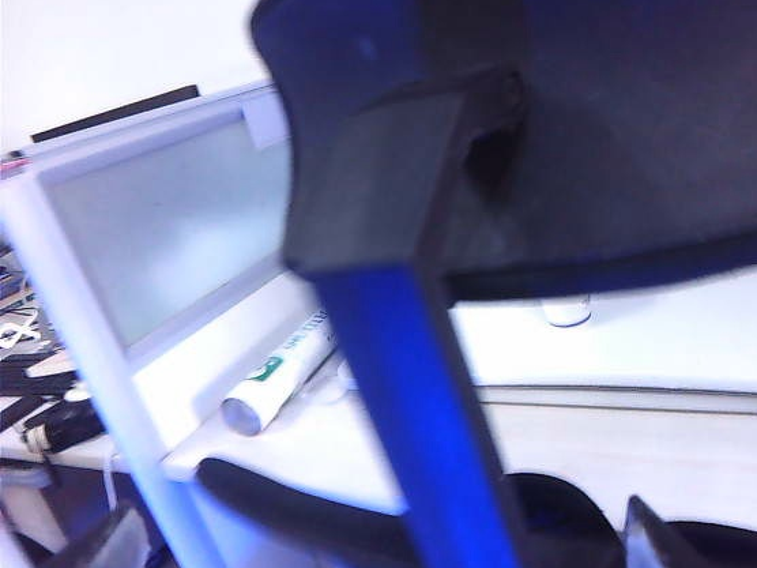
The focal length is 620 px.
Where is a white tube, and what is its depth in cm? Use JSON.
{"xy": [252, 403], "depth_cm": 86.5}
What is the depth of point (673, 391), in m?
0.703
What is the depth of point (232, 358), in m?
0.997
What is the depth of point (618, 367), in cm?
72.1
